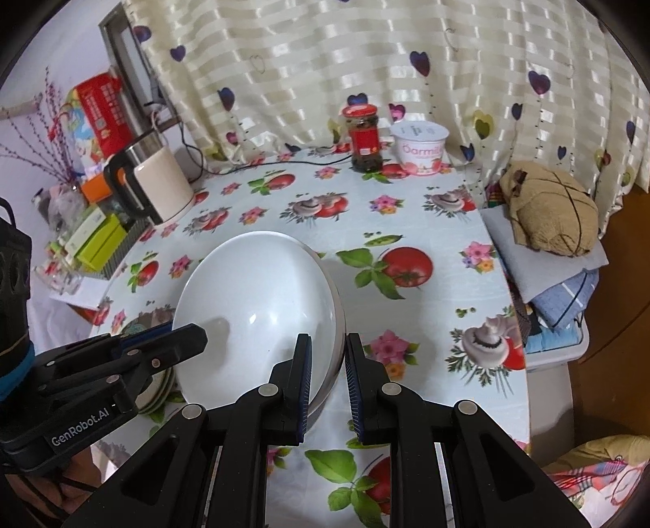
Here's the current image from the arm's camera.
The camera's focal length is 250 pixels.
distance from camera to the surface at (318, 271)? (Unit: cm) 13.1 cm.
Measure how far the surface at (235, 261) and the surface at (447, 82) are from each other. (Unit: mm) 494 mm.
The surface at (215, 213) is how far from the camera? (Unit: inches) 19.6 in.
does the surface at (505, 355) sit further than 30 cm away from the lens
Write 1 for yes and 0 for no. 0
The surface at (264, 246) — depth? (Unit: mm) 146 mm.
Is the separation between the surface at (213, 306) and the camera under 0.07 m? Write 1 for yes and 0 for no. 0
